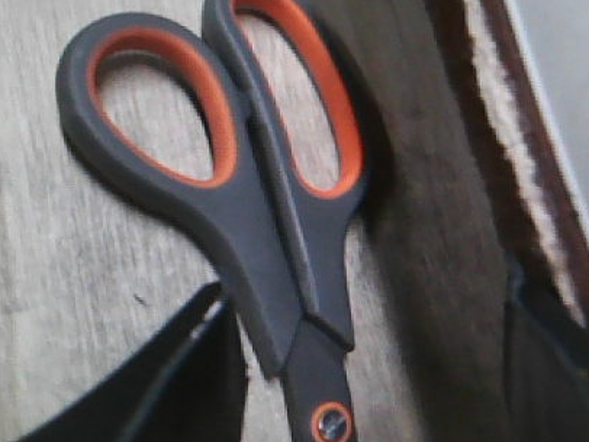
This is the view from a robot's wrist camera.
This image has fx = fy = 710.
[request] Must the end effector translate rightward to align with the scissors at (270, 229)?
[reply] no
[request] Along the approach direction, how far is the scissors at (270, 229) past the fingertips? Use inches. A rough figure will do.
[reply] 2 inches
